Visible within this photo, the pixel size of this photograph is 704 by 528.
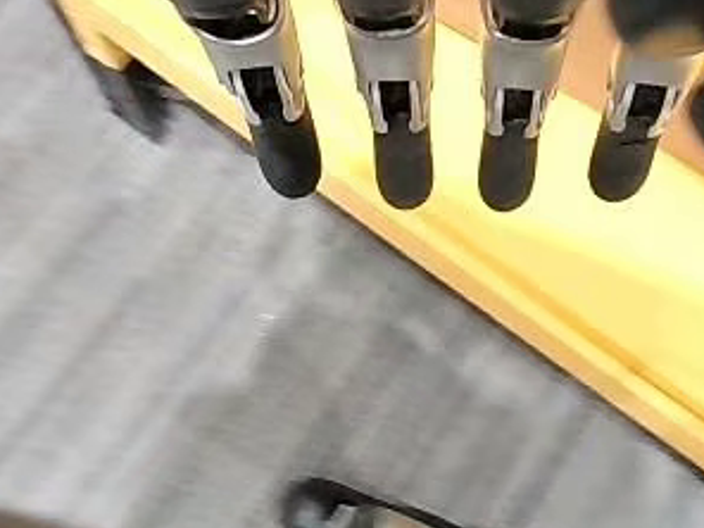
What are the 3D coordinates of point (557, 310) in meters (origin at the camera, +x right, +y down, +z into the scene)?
(0.123, 0.027, 0.418)

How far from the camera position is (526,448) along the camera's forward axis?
587mm

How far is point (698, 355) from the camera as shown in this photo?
0.408 m

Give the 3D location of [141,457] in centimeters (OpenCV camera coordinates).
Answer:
(-16.4, 15.5, 59.7)

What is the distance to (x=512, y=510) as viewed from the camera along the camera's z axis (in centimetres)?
57.3

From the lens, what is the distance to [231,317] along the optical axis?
626 mm

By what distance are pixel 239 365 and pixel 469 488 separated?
21.7 centimetres

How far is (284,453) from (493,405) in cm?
17.8

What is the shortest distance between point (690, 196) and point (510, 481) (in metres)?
0.279

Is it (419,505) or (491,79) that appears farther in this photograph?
(419,505)

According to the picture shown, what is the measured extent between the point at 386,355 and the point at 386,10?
1.667 ft

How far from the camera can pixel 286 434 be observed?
0.597 m

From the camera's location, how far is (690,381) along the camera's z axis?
405 mm

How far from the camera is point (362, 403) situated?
60.2cm

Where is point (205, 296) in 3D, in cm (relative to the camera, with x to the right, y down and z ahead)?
(-12.0, 2.8, 63.1)

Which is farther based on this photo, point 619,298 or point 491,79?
point 619,298

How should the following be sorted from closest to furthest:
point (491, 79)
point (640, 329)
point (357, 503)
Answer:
point (491, 79)
point (640, 329)
point (357, 503)

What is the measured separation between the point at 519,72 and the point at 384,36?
0.027 m

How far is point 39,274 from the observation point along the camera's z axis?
64.1 cm

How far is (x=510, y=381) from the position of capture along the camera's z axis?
1.982ft

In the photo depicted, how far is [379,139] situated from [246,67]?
0.138 ft

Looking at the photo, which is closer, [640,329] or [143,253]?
[640,329]

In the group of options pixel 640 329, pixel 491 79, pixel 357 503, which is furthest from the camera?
pixel 357 503
